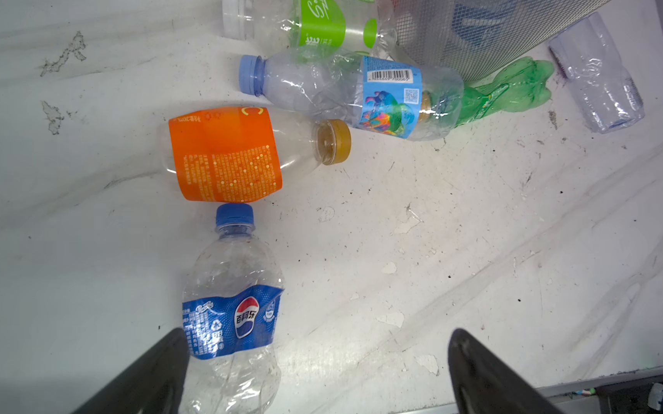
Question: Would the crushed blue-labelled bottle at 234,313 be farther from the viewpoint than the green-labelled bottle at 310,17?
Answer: No.

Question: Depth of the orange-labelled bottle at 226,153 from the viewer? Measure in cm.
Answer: 19.2 cm.

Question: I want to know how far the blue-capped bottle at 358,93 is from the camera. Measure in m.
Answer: 0.213 m.

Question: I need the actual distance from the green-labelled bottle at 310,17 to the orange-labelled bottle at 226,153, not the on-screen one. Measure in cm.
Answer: 13.5 cm.

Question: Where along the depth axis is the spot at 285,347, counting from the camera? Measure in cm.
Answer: 23.5 cm.

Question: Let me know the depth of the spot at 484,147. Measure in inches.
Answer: 13.4 in.

